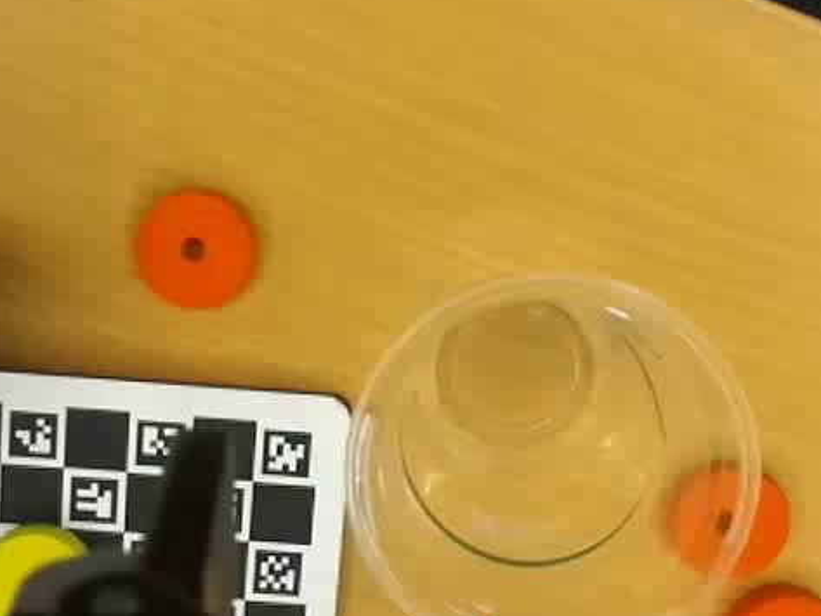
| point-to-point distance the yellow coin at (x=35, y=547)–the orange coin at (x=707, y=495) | 21.2 cm |
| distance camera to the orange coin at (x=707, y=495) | 39.7 cm |
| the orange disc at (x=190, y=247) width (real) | 3.7 cm |
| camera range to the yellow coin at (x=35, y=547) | 40.5 cm |
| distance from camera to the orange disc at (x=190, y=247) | 39.5 cm |
